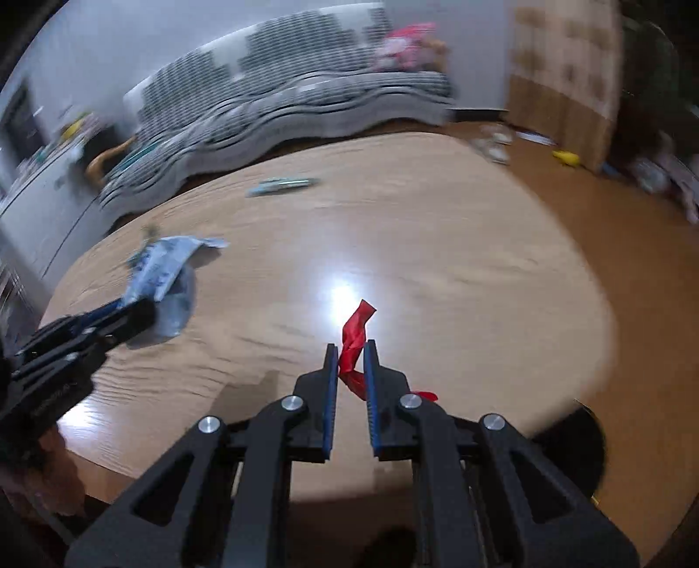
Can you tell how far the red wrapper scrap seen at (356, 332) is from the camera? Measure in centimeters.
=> The depth is 12.5 cm.
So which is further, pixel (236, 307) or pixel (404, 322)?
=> That's pixel (236, 307).
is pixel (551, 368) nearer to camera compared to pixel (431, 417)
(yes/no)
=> No
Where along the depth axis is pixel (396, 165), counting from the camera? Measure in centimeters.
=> About 37.1 cm from the camera.
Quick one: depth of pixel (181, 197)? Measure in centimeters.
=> Maybe 46.5 cm.
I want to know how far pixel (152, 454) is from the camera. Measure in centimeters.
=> It's roughly 15.8 cm from the lens.
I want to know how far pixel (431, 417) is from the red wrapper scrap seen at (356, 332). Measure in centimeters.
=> That's roughly 6.2 cm.
